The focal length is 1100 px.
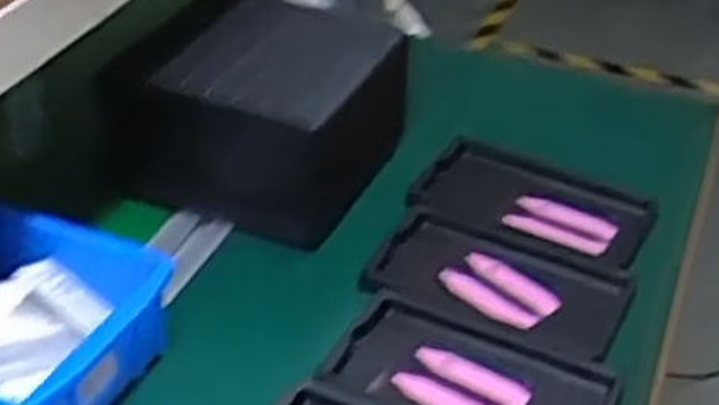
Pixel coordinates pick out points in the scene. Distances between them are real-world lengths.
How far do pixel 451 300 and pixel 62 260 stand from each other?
240mm

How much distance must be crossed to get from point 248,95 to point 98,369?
204mm

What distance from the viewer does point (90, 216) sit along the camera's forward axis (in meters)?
0.811

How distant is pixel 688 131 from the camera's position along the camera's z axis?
1050mm

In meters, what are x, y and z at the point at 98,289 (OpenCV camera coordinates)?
(-0.152, 0.051, 0.646)

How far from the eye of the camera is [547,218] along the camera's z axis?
770mm

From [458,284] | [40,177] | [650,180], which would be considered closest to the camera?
[458,284]

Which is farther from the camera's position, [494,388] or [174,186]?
[174,186]

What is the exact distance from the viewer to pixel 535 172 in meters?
0.809

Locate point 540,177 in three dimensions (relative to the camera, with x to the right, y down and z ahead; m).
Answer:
(0.133, -0.019, 0.806)

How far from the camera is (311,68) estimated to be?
29.87 inches

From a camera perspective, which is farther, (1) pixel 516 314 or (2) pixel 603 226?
(2) pixel 603 226

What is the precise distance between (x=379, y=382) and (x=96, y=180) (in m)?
0.275

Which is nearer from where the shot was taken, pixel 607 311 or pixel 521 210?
pixel 607 311

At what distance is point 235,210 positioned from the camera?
2.447 feet

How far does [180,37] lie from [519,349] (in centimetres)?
32.2

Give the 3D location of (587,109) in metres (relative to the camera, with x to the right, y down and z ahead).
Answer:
(0.215, -0.088, 1.035)

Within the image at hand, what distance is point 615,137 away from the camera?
104.1cm

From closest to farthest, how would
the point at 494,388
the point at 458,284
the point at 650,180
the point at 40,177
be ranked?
the point at 494,388 → the point at 458,284 → the point at 40,177 → the point at 650,180

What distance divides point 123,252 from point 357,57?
0.246 m

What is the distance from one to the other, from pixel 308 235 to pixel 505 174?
0.153 meters

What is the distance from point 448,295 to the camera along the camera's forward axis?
70.4 cm

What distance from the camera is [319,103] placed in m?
0.732
